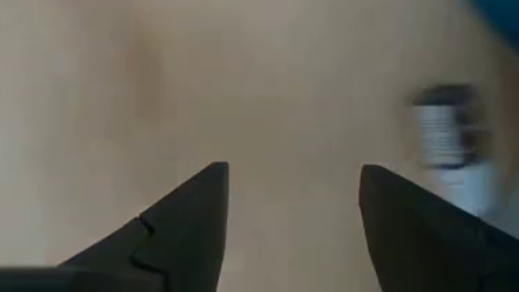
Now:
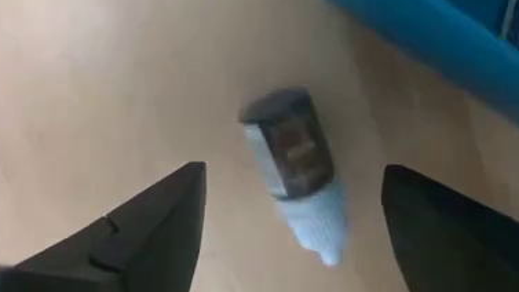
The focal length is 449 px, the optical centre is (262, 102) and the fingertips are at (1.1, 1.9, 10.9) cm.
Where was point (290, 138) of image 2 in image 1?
[465, 118]
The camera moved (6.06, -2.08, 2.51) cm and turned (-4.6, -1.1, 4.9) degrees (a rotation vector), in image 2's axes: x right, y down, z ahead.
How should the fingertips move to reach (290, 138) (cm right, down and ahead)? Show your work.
Same point in image 1: (465, 118)
Lens distortion: small
Corrected for the turn = (465, 118) rotated by (4.6, 1.1, -4.9) degrees = (475, 64)
Parallax in x = 475 - 290 = 185 px
Pixels from centre = 475 - 262 = 213 px
Depth = (focal length × move right - pixels from centre × move ahead) / parallax = (449 × 6.06 - 213 × 2.51) / 185 = (2720.94 - 534.63) / 185 = 2186.31 / 185 = 11.8 cm
Right of the camera = (x - centre x) × depth / focal length = (290 - 262) × 11.8 / 449 = 0.7 cm
Down from the camera = (y - centre y) × depth / focal length = (138 - 102) × 11.8 / 449 = 0.9 cm
From the fingertips = (right, down, depth) - fingertips = (0.7, 0.9, 11.8) - (1.1, 1.9, 10.9) = (-0.4, -1.0, 0.9) cm
Between the fingers? maybe
